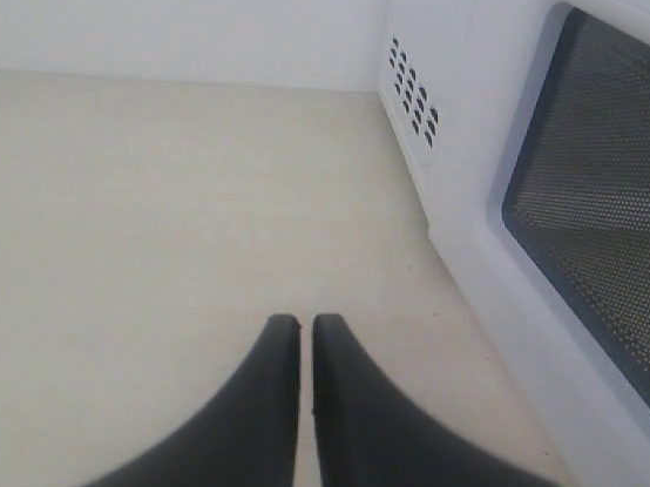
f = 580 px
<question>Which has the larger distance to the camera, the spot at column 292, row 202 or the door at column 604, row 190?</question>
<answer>The spot at column 292, row 202</answer>
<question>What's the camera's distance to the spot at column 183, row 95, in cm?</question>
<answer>Approximately 64.0 cm</answer>
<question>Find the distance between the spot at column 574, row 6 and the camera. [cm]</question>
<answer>Approximately 26.9 cm</answer>
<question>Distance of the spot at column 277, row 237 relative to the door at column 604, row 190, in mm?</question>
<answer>Approximately 242 mm</answer>
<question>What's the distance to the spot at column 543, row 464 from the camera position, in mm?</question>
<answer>Approximately 314 mm</answer>
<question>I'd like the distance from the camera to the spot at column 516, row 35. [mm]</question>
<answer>Approximately 316 mm</answer>
